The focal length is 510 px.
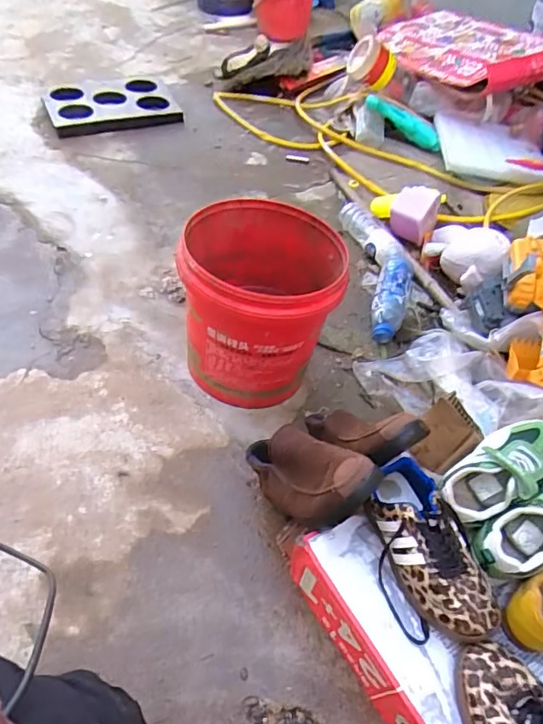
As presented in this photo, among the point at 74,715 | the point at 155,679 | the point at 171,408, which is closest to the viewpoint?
the point at 74,715

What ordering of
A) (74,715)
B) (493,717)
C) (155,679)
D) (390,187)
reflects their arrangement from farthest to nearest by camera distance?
(390,187), (155,679), (493,717), (74,715)

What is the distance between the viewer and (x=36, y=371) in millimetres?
923

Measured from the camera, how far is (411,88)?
61.20 inches

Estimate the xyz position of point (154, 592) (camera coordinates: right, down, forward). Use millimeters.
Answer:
(-167, 327, 690)

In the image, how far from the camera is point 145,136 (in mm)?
1518

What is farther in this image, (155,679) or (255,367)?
(255,367)

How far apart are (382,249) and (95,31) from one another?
1.54 m

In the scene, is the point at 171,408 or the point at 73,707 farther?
the point at 171,408

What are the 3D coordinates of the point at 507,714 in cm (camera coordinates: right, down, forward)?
(23.3, 34.8, 46.9)

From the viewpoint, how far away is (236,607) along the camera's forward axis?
68.2 centimetres

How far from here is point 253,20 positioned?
2185 mm

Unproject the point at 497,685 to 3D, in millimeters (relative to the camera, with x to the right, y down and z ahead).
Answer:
(231, 330, 488)

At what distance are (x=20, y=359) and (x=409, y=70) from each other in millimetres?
1331

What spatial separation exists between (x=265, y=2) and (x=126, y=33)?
52.4 cm

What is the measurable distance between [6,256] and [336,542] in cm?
93.9

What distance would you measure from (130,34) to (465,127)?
3.848 ft

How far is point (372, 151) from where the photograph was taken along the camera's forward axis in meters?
1.52

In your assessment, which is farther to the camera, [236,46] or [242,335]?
[236,46]

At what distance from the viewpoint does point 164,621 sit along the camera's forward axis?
664 mm

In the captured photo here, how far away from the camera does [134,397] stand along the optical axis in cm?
90.0

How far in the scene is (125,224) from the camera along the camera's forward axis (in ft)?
4.07

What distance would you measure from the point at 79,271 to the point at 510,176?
1.08 metres
